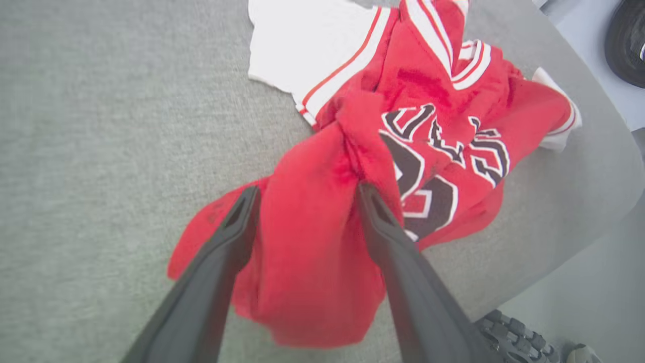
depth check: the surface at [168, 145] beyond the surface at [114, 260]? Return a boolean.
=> true
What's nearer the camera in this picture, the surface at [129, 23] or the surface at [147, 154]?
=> the surface at [147, 154]
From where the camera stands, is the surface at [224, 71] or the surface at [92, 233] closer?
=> the surface at [92, 233]
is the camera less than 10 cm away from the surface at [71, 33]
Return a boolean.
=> false
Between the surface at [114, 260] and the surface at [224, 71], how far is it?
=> about 13.0 cm
